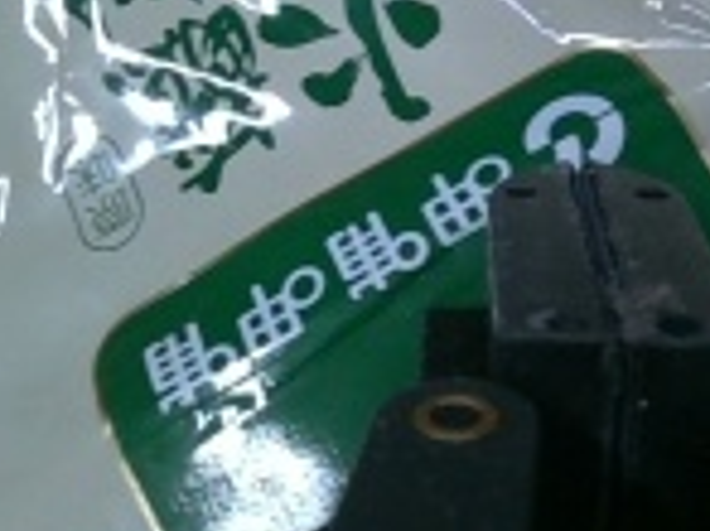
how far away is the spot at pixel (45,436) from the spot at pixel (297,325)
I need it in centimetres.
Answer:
3.3 centimetres
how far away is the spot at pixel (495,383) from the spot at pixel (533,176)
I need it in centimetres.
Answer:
4.7 centimetres
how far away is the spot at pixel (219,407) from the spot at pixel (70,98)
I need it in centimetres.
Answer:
4.8 centimetres
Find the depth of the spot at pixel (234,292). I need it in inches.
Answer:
5.0 inches
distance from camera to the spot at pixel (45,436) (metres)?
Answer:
0.131 metres
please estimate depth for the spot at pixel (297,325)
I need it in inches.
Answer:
4.9 inches
